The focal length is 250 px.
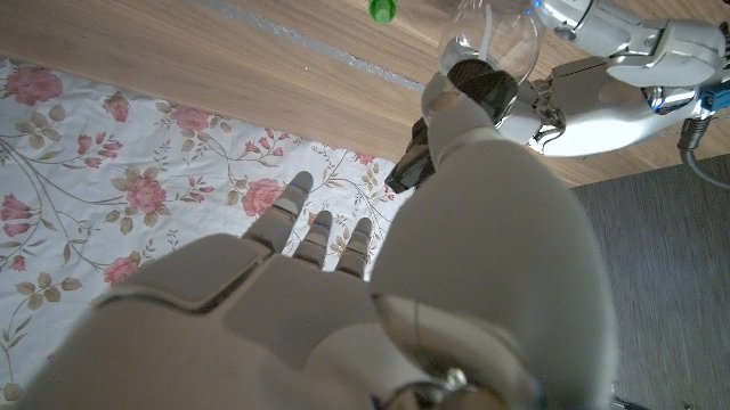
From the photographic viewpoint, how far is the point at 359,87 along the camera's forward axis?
40.6 centimetres

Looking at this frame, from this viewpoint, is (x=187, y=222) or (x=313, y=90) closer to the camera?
(x=313, y=90)

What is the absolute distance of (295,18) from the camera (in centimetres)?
29.7

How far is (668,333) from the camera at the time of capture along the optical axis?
4.308 ft

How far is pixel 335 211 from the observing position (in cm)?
60.5

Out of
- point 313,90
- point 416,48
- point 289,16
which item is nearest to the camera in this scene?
point 289,16

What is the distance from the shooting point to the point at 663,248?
55.07 inches

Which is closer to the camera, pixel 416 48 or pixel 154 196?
pixel 416 48

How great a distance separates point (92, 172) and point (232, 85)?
0.27 metres

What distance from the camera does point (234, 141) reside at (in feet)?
1.71

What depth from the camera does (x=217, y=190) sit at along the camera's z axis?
497mm

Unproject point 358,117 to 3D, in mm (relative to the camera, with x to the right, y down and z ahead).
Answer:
(-21, -171, 488)

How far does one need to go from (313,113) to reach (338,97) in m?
0.07

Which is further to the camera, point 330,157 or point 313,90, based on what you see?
point 330,157

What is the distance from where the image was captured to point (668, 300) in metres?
1.34

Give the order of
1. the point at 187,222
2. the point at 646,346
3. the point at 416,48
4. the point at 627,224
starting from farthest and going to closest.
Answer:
the point at 627,224, the point at 646,346, the point at 187,222, the point at 416,48

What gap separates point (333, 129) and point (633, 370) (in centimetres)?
199.9

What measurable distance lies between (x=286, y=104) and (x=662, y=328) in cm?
204.2

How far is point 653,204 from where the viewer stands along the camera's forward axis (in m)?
1.47

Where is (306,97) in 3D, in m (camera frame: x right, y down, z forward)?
(-0.109, -0.185, 0.435)

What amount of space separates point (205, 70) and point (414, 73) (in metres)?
0.31

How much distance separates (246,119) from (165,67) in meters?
0.14

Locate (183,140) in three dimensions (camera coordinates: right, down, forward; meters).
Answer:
(-0.356, -0.129, 0.483)
